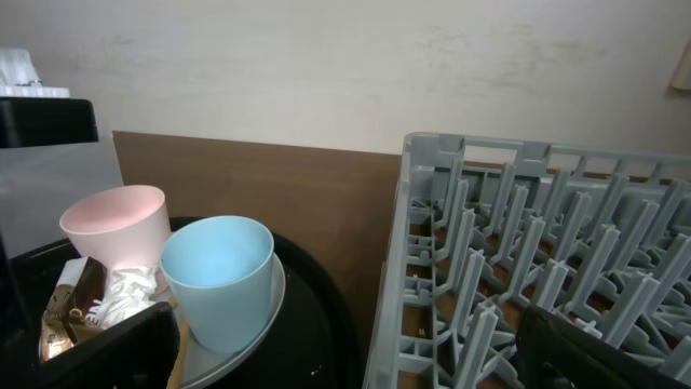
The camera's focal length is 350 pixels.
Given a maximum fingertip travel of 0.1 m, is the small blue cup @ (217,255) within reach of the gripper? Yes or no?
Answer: No.
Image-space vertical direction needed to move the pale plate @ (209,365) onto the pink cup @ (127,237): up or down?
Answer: Up.
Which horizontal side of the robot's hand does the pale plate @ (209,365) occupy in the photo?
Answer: Left.
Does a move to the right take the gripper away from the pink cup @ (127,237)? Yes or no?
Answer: Yes.
